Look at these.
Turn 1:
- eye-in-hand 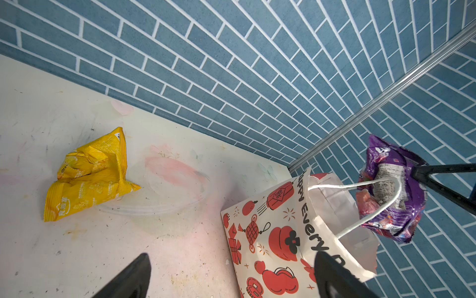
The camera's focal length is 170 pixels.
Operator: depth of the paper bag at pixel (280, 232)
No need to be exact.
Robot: roughly 11in
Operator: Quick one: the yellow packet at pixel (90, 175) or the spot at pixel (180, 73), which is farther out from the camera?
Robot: the spot at pixel (180, 73)
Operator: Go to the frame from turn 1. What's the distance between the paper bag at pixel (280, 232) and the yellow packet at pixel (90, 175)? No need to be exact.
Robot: roughly 13in
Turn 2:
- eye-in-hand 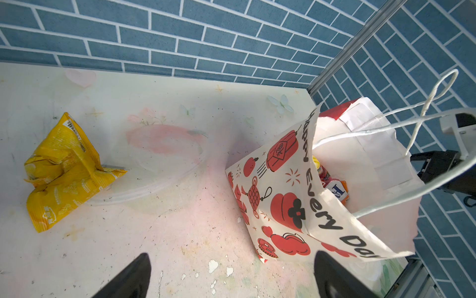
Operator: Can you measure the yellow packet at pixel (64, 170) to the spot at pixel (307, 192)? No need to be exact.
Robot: roughly 14in
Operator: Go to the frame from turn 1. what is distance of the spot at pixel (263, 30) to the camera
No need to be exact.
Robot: roughly 17in
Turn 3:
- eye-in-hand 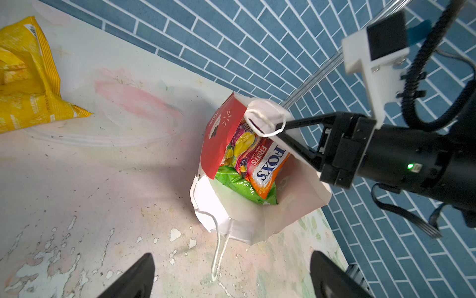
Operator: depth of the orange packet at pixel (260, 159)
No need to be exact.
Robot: roughly 11in
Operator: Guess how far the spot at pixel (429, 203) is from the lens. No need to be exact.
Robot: roughly 21in
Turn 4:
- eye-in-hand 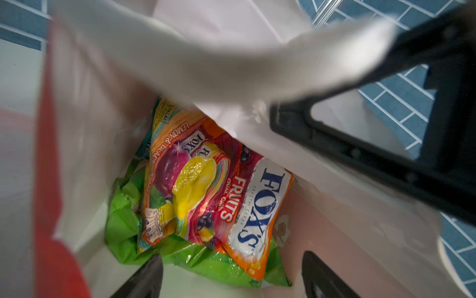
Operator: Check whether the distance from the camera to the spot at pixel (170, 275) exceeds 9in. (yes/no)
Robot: no
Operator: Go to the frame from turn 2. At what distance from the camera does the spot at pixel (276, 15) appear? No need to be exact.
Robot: roughly 18in
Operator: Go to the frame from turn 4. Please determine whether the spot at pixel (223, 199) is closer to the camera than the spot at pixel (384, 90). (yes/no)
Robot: yes
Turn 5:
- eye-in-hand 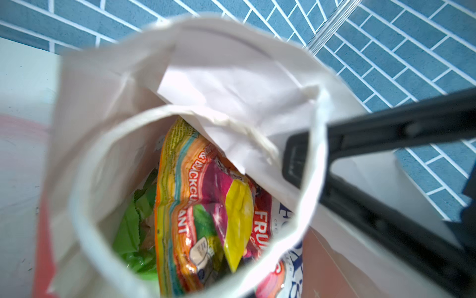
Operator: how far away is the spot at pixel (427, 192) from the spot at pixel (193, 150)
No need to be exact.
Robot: roughly 26in
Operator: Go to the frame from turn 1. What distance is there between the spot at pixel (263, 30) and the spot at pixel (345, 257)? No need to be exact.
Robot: roughly 19in
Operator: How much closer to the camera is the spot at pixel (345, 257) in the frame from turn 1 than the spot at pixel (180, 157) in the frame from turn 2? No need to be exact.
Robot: 7in
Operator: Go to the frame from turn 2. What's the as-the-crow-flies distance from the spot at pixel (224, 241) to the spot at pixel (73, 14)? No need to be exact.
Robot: roughly 20in
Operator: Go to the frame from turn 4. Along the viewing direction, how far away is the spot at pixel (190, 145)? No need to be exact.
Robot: roughly 5in
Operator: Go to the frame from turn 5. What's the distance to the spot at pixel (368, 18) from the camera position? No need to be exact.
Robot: roughly 20in
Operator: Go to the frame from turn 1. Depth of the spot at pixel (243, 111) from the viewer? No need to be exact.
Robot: roughly 24in
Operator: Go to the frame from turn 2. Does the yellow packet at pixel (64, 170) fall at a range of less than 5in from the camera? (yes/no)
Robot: no
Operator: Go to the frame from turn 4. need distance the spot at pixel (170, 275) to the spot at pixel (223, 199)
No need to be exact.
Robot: roughly 4in
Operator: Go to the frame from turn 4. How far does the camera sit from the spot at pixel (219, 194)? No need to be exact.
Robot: roughly 5in
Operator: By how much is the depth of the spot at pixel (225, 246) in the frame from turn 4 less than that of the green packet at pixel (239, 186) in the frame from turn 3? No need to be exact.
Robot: 6in
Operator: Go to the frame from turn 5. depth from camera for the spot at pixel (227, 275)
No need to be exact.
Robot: roughly 3in
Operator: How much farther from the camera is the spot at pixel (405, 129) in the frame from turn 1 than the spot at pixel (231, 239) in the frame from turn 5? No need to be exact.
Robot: 23in
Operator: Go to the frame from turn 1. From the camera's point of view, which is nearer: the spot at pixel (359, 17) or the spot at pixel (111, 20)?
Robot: the spot at pixel (111, 20)
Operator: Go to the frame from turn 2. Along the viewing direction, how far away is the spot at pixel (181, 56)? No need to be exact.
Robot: roughly 18in
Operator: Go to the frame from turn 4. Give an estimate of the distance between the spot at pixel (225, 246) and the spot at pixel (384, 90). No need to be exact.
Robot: roughly 25in
